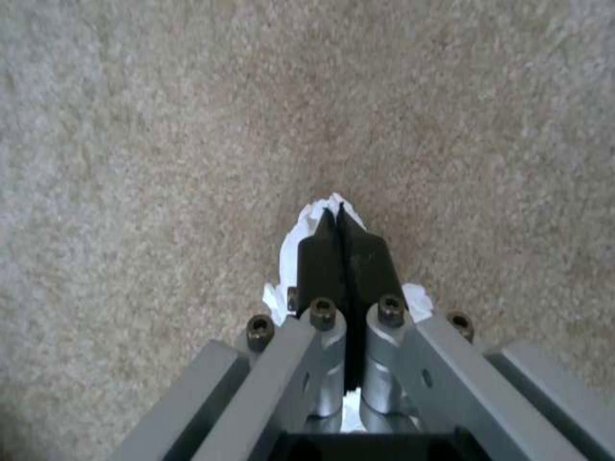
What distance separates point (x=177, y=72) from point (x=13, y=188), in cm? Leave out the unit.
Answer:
11.2
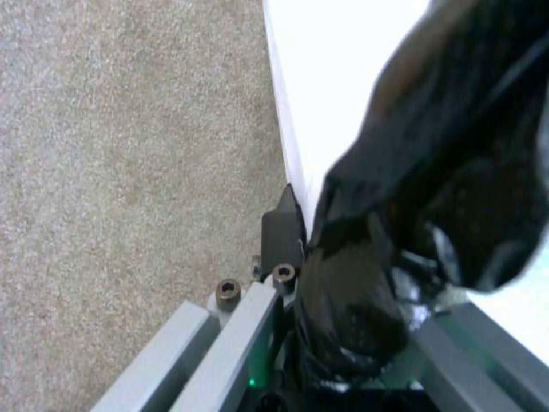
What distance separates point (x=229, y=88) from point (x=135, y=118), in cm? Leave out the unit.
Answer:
8.7
